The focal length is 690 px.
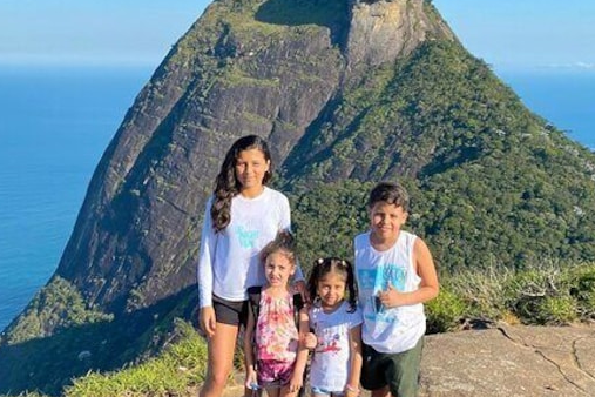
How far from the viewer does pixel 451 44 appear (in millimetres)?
71865

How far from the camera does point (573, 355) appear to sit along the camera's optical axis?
5650mm

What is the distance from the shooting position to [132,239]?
256 feet

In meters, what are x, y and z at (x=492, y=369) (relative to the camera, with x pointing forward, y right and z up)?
(5.26, 1.47, -1.29)

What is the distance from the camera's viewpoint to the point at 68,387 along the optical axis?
592 cm

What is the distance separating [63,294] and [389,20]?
1780 inches

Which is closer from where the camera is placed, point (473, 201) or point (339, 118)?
point (473, 201)

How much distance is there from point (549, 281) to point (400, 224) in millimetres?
3831

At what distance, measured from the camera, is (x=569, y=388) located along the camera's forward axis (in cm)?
503

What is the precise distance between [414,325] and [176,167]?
251 feet

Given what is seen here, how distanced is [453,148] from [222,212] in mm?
54906

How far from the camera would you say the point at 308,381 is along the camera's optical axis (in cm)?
406

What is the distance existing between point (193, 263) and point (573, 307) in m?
62.3

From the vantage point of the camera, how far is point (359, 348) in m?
3.72

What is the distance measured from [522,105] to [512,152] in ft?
40.9

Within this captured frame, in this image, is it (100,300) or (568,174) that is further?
(100,300)

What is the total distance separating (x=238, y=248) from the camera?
3718mm

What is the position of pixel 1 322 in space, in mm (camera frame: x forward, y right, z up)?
(72762, -31581, -13200)

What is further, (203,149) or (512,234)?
(203,149)

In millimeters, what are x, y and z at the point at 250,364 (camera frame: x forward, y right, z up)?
(3785, -259, -912)

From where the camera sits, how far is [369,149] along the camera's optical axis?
210 feet

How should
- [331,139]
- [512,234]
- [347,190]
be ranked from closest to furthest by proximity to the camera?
[512,234]
[347,190]
[331,139]

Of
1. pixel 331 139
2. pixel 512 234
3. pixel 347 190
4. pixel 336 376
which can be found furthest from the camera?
pixel 331 139
